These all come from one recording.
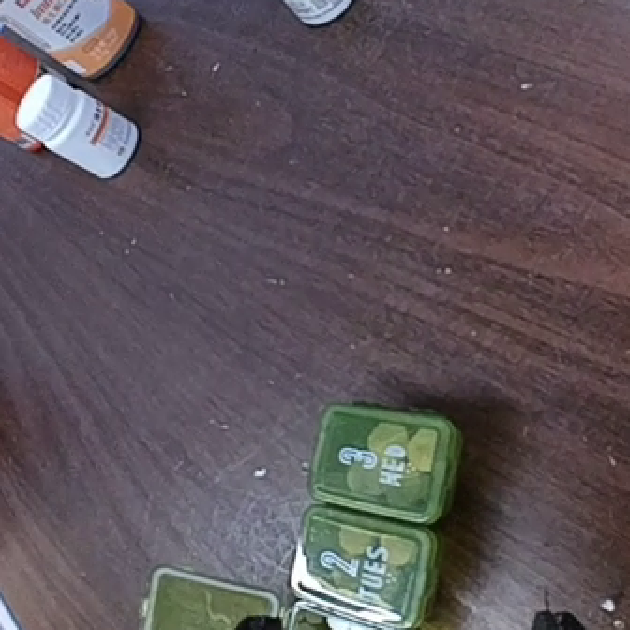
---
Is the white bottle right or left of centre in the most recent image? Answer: Left
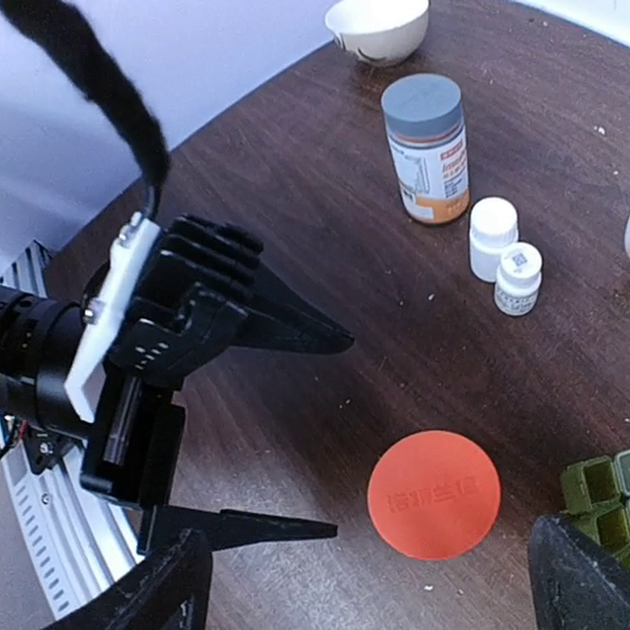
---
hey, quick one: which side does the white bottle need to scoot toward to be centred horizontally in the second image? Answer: Left
